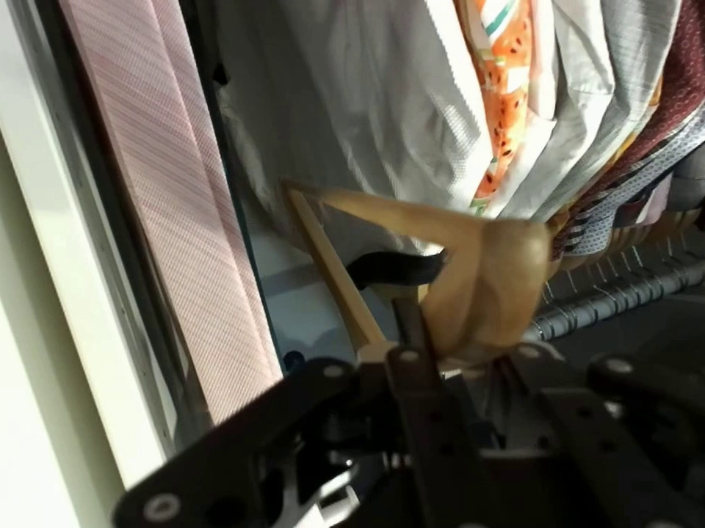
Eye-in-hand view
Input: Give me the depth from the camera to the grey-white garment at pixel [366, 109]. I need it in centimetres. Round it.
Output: 47
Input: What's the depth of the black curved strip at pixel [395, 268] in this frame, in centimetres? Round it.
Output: 53
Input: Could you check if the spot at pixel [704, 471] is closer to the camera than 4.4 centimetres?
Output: no
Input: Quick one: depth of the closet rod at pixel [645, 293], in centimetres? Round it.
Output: 66
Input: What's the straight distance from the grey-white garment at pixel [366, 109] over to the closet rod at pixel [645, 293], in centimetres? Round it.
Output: 42
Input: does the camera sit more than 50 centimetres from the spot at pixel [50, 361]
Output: no
